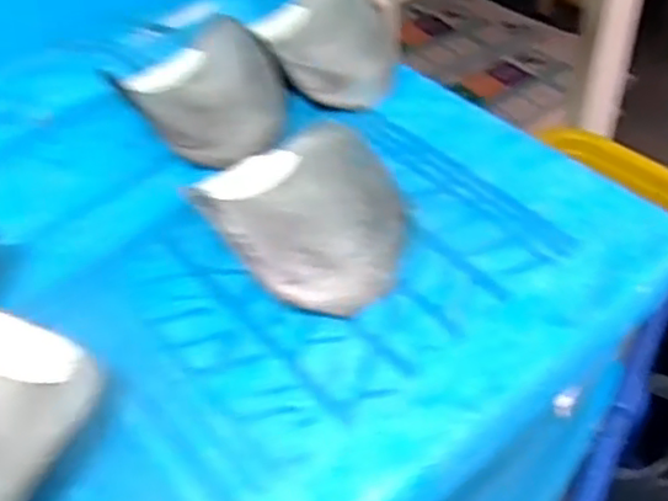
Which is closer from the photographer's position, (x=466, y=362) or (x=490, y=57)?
(x=466, y=362)

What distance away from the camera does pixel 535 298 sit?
1.382 ft

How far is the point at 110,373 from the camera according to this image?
408 millimetres

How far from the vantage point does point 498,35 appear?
6.244 feet

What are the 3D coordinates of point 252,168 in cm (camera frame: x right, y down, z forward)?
(-5.1, -5.2, 50.4)

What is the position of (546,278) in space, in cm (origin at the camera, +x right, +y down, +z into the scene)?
(11.7, 1.6, 42.9)

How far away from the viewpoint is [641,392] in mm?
625

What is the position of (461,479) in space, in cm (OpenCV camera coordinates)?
(6.1, 10.9, 37.4)

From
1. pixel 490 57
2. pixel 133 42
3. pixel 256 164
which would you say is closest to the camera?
pixel 256 164

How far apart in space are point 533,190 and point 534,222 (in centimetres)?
2.9

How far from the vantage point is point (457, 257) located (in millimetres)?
448

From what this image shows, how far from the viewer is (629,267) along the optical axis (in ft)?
1.41

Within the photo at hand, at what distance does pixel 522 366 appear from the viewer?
15.24 inches

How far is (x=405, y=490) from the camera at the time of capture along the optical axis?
354 millimetres

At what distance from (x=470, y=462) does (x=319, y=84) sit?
0.30 metres

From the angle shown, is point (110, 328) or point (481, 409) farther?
point (110, 328)

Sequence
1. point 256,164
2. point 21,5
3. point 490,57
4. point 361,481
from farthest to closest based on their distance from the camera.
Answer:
point 490,57
point 21,5
point 256,164
point 361,481

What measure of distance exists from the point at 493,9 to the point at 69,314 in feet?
6.02

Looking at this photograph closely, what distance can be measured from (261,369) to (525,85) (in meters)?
1.49

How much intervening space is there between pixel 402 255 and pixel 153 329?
14.2cm

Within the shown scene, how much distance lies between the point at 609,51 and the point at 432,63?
0.65 m

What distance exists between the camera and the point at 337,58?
577 mm

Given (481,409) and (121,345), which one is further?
(121,345)
